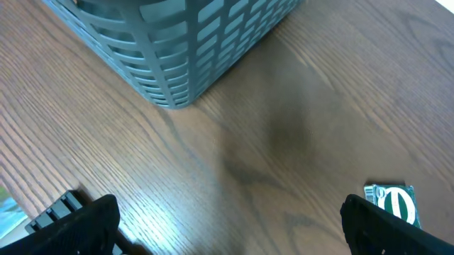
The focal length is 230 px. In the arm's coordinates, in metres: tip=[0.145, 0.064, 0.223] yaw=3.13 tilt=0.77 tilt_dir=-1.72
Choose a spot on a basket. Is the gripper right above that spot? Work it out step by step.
Basket: at (184, 49)
Where the gripper would land: (205, 203)
Offset right in the picture ≈ -0.028 m
Offset up in the picture ≈ 0.114 m
Picture right, in the arm's axes = (cos(yaw), sin(yaw)) = (cos(3.13), sin(3.13)) = (-1.000, 0.012)
Picture up, in the arm's axes = (-sin(yaw), cos(yaw)) = (-0.012, -1.000)
Move = offset right * picture right + offset up * picture up = -0.028 * (-1.000, 0.012) + 0.114 * (-0.012, -1.000) = (0.027, -0.114) m
New position = tip + move = (0.145, 0.064) + (0.027, -0.114) = (0.172, -0.050) m
Distance to move = sqrt(0.027^2 + (-0.114)^2) = 0.117 m
Lined up (within 0.02 m)? 0.117 >= 0.02, so no
